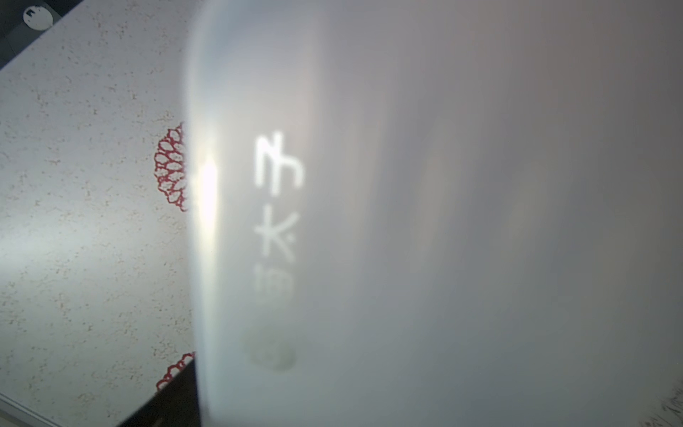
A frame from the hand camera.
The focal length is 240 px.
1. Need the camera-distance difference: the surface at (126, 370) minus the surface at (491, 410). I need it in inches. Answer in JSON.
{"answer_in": 14.4}
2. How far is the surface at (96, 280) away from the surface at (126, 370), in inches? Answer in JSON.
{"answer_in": 6.3}
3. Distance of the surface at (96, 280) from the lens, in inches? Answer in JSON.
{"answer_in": 16.1}
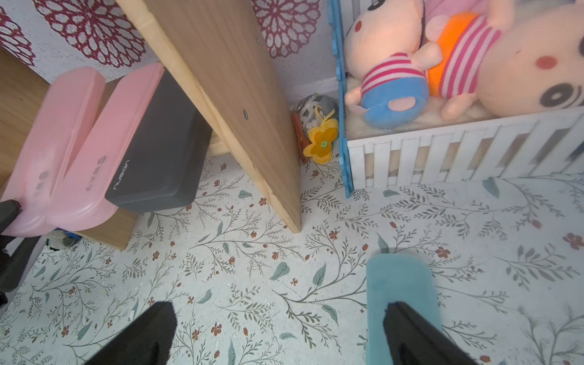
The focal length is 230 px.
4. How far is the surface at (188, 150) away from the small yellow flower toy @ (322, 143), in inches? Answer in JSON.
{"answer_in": 10.5}
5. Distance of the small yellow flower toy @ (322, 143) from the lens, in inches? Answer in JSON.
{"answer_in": 15.8}
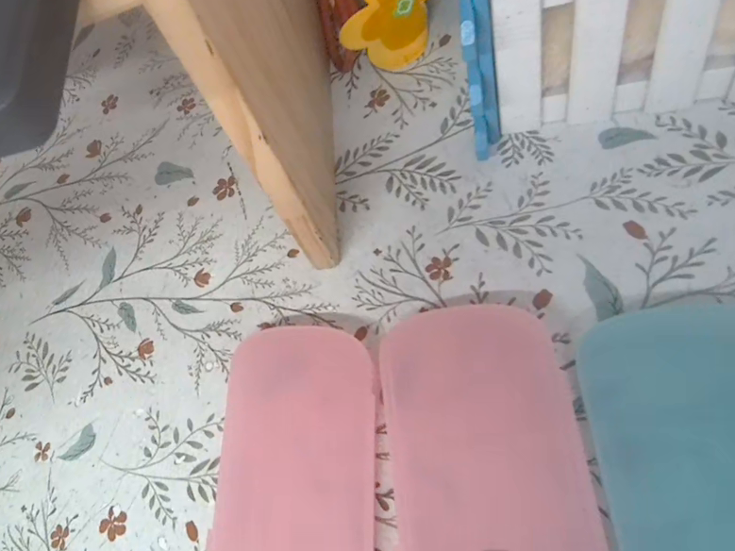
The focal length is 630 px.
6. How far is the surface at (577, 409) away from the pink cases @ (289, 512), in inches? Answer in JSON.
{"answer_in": 5.3}
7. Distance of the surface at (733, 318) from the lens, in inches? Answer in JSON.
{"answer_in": 12.7}
